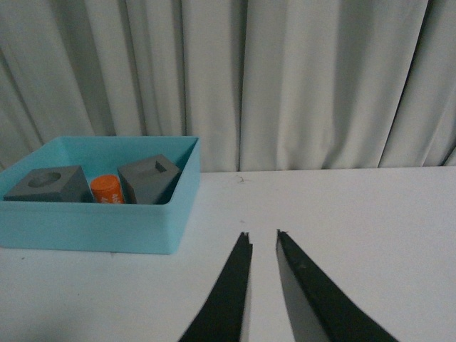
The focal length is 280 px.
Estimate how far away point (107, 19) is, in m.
0.474
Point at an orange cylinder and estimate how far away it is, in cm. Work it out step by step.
Location: (105, 187)
Edge pixels: (93, 194), (120, 187)
Size in pixels = √((120 - 93)² + (194 - 187)²) = 28 px
Actual size ≈ 4.4 cm
Distance from the camera = focal length · actual size / size in pixels = 280 · 4.4 / 28 = 44.0 cm
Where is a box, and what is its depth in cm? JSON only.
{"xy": [167, 221], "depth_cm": 39.2}
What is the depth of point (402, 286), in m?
0.380
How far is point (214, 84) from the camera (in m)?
0.535
